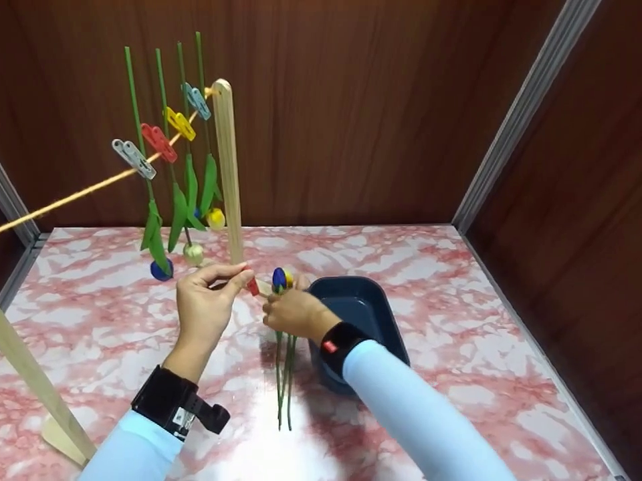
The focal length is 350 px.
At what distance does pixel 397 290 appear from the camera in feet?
2.822

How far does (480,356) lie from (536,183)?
415 mm

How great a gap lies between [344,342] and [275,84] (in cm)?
53.8

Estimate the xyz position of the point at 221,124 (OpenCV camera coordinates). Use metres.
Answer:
(-0.150, -0.174, 0.515)

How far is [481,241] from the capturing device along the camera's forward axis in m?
1.061

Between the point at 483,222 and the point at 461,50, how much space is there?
470 mm

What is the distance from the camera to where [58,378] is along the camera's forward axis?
58.7cm

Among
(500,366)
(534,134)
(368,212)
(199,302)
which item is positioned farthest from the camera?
(368,212)

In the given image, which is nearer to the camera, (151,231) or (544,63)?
(151,231)

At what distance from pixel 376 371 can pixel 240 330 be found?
0.358 meters

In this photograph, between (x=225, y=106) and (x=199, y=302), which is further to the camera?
(x=225, y=106)

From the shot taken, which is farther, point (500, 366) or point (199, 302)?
point (500, 366)

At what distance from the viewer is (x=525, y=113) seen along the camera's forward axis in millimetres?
865

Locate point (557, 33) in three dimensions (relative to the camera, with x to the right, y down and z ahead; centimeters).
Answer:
(46.3, -40.9, 76.4)

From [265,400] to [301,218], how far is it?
0.521 m

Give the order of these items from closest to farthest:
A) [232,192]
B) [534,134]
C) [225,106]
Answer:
[225,106] → [232,192] → [534,134]

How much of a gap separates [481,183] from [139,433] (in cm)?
96.8

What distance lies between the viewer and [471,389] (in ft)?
2.314

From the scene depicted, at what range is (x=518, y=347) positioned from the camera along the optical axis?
79.4 centimetres

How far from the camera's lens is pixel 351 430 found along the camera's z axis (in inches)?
24.07

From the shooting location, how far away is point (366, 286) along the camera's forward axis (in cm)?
77.6

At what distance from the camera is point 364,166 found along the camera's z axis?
36.48 inches

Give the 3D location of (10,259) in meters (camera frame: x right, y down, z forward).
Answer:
(-0.768, 0.046, 0.783)
